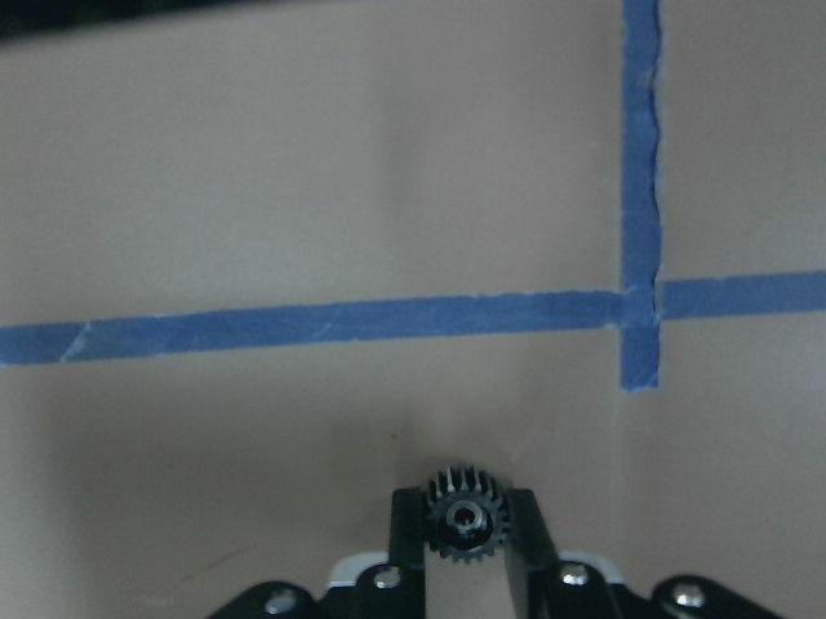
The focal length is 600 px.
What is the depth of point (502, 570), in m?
0.116
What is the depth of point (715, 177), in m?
0.143
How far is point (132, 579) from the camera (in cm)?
16.2
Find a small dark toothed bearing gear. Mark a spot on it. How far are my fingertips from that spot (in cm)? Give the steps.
Where the fingertips would meet: pixel (462, 526), depth ≈ 16.0 cm
Small dark toothed bearing gear: pixel (469, 522), depth ≈ 14.3 cm
Ahead = object depth - fingertip depth = 14.3 - 16.0 = -1.7 cm
Right of the fingertips ≈ 0.0 cm
Down from the fingertips ≈ -0.7 cm
Straight-line distance = √(ahead² + right² + down²) = √((-1.7)² + 0.0² + (-0.7)²) = 1.8 cm
